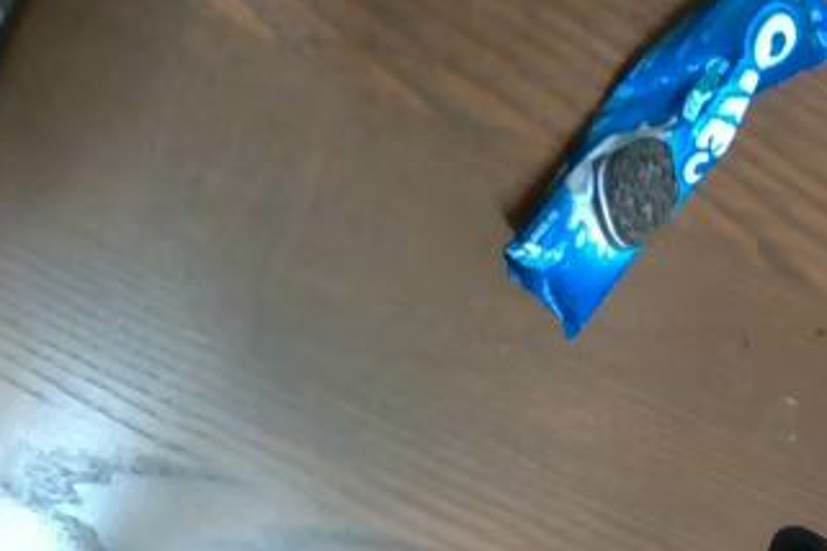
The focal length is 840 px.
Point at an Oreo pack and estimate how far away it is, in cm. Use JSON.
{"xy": [761, 34], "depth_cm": 33.8}
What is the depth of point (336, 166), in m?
0.365
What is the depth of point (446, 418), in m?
0.381
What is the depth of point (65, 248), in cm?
35.5
